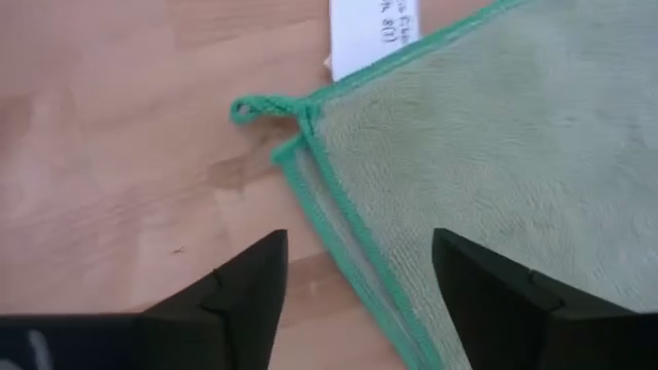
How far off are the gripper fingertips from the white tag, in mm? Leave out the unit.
87
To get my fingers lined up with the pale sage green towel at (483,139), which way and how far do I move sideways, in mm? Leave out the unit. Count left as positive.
-53
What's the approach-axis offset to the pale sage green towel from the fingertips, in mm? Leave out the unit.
40
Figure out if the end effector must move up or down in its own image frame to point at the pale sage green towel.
up
